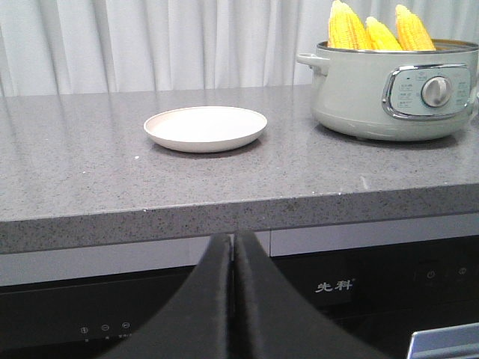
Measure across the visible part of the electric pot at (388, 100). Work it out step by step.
Physical size ~ 12.5 cm
Edge pixels: (387, 51), (389, 140)
Size in the image = sqrt((389 - 387)**2 + (140 - 51)**2) = 89 px
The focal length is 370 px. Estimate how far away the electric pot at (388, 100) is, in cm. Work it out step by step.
Depth = focal length * physical size / size in the image = 370 * 12.5 / 89 = 52.0 cm
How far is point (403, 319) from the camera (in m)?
0.520
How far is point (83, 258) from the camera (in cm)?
41.6
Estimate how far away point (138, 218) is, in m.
0.405
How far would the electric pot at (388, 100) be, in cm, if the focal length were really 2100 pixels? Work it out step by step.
Depth = focal length * physical size / size in the image = 2100 * 12.5 / 89 = 294.9 cm
